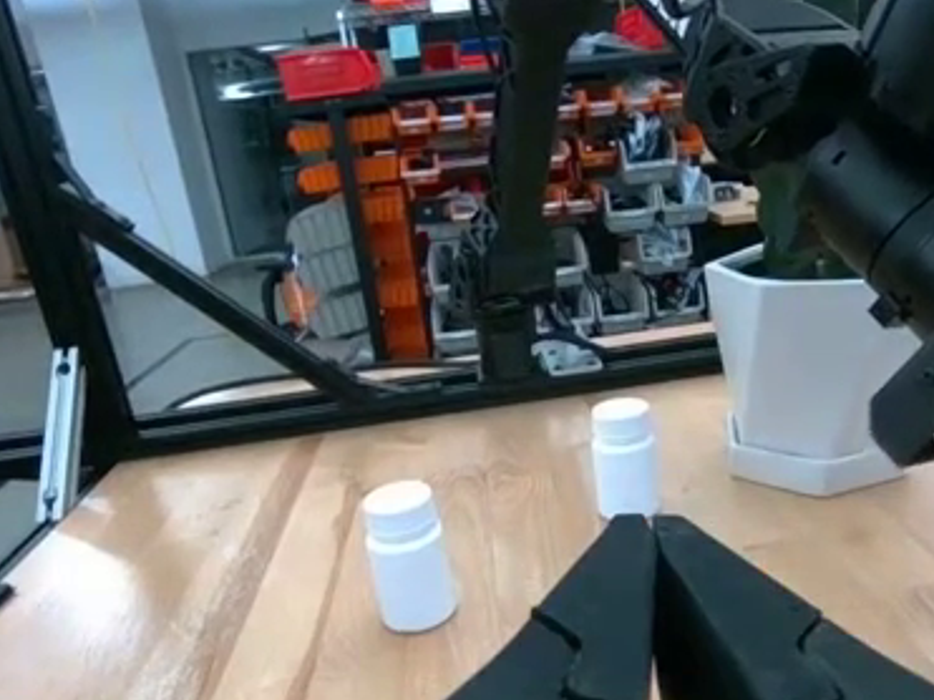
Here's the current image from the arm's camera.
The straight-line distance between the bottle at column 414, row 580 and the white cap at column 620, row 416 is 6 inches.
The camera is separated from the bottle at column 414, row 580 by 16 inches.
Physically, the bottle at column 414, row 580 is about 3 inches in length.
